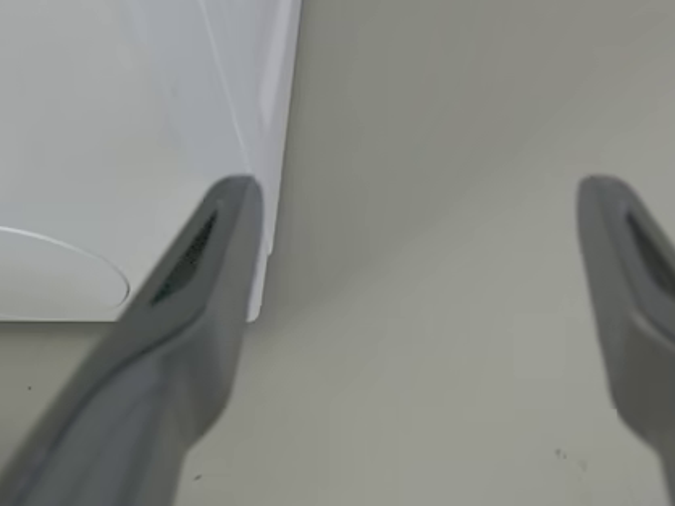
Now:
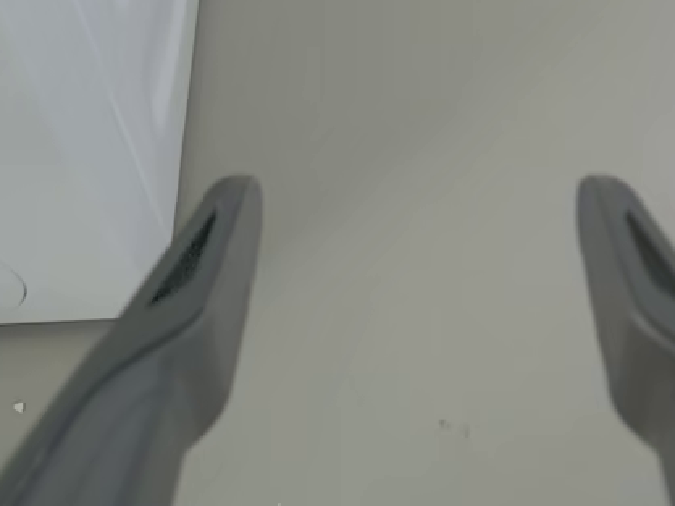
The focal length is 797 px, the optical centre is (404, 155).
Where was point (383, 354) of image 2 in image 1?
[492, 374]
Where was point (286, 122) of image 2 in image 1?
[391, 122]
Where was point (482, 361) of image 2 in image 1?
[599, 387]
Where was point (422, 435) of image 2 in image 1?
[534, 464]
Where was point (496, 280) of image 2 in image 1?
hidden
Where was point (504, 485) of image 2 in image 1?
out of view
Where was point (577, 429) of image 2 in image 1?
out of view
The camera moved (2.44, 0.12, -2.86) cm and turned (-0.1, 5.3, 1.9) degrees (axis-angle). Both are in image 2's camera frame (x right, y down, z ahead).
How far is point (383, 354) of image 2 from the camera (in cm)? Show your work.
Same point in image 1: (492, 374)
Lens distortion: small
With the camera's turn undone = (492, 374) rotated by (0.1, -5.3, -1.9) degrees = (425, 369)
Parallax in x = 425 - 383 = 42 px
Pixels from centre = 425 - 404 = 21 px
Depth = (focal length * move right - pixels from centre * move ahead) / parallax = (797 * 2.44 - 21 * (-2.86)) / 42 = (1944.68 - (-60.06)) / 42 = 2004.74 / 42 = 47.7 cm
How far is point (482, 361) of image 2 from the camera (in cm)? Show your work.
Same point in image 1: (599, 387)
Lens distortion: small
With the camera's turn undone = (599, 387) rotated by (0.1, -5.3, -1.9) degrees = (530, 376)
Parallax in x = 530 - 482 = 48 px
Pixels from centre = 530 - 404 = 126 px
Depth = (focal length * move right - pixels from centre * move ahead) / parallax = (797 * 2.44 - 126 * (-2.86)) / 48 = (1944.68 - (-360.36)) / 48 = 2305.04 / 48 = 48.0 cm
